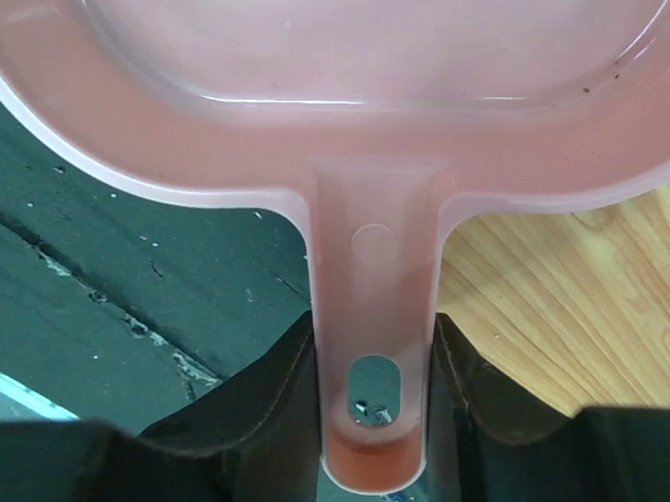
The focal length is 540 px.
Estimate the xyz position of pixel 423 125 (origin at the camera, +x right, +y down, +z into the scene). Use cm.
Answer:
(1.9, -2.7, 11.5)

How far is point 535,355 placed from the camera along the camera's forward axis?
0.165m

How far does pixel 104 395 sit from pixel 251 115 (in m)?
0.117

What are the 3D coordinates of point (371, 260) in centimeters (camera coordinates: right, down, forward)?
(0.8, 0.2, 11.0)

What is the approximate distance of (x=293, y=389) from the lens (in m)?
0.093

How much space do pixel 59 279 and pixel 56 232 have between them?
15 millimetres

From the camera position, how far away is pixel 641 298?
0.149m

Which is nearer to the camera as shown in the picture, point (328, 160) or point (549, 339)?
point (328, 160)

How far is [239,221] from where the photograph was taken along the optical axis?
144 mm

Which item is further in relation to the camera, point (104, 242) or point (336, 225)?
point (104, 242)

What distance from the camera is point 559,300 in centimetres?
15.2

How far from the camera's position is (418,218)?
0.106 meters

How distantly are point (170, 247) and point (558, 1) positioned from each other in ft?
0.363

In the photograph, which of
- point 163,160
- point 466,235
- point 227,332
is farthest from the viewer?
point 227,332

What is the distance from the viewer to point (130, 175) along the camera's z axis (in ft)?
0.333

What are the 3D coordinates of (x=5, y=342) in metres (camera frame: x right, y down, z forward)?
(-0.101, 0.028, 0.173)

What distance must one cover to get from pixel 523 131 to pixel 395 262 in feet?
0.127

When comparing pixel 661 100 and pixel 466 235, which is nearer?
pixel 661 100

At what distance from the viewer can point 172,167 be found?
0.107 m

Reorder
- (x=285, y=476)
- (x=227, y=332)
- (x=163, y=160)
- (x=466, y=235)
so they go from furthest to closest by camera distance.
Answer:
(x=227, y=332) → (x=466, y=235) → (x=163, y=160) → (x=285, y=476)

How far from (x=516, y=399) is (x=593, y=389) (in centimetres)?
10.6

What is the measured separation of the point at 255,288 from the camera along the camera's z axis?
15.6 centimetres

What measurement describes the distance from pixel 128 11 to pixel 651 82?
0.108 metres
